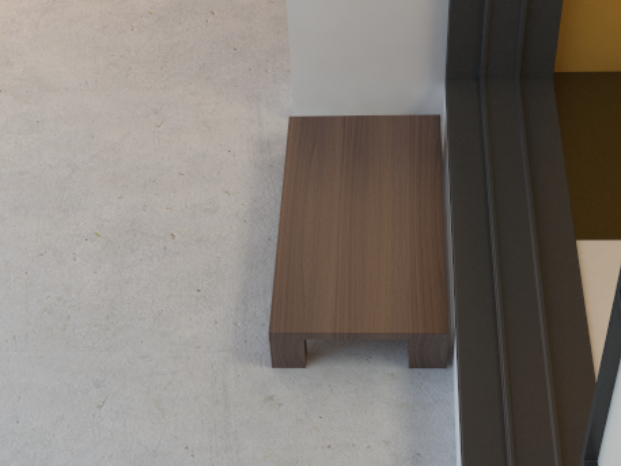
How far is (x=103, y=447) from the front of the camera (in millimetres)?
2264

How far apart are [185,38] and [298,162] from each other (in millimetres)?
752

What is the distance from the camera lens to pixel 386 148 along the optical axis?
276 cm

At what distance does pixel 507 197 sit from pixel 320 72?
0.62 meters

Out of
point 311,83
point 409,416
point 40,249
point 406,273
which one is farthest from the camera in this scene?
point 311,83

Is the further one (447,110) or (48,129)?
(48,129)

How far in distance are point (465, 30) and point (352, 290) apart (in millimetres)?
721

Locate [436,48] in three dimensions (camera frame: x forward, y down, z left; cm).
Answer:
(287, -42, -29)

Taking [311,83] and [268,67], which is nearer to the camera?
[311,83]

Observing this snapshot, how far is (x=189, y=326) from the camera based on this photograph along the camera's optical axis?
2.50 metres

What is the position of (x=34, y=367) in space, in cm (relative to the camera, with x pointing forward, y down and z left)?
(243, 27, 56)

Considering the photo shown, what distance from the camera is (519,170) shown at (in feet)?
8.53

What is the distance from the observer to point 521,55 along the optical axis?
281 centimetres

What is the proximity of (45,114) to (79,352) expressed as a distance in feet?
2.79

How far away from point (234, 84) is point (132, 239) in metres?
0.62

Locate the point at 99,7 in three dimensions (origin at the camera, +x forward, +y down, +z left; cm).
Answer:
(346, -61, 58)

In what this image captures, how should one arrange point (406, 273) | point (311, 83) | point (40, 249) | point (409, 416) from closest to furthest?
point (409, 416)
point (406, 273)
point (40, 249)
point (311, 83)

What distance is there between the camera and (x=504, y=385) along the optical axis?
2137 mm

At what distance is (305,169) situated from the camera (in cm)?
272

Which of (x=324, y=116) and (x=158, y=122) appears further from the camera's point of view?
(x=158, y=122)

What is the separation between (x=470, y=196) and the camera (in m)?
2.56

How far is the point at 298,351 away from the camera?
7.76 ft

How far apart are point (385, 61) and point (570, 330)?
36.1 inches
